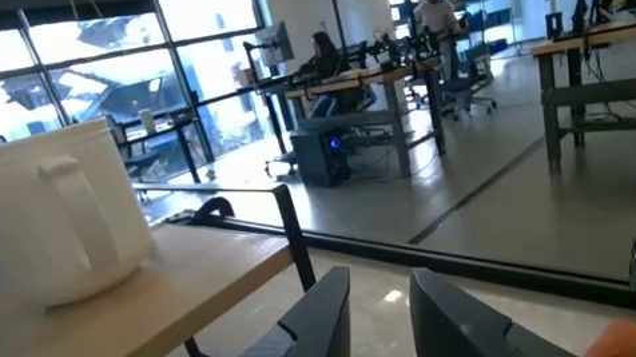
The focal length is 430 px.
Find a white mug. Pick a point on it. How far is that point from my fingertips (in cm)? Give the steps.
Where the fingertips would meet: pixel (392, 285), depth ~ 10.9 cm
White mug: pixel (38, 193), depth ~ 20.6 cm
Ahead = object depth - fingertip depth = 20.6 - 10.9 = 9.7 cm
Right of the fingertips ~ -16.1 cm
Down from the fingertips ~ -2.7 cm
Straight-line distance = sqrt(ahead**2 + right**2 + down**2) = sqrt(9.7**2 + (-16.1)**2 + (-2.7)**2) = 19.0 cm
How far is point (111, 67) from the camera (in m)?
3.951
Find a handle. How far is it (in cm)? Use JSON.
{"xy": [59, 171], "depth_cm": 19.3}
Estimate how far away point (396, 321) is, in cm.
39.9
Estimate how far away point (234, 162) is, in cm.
436.2
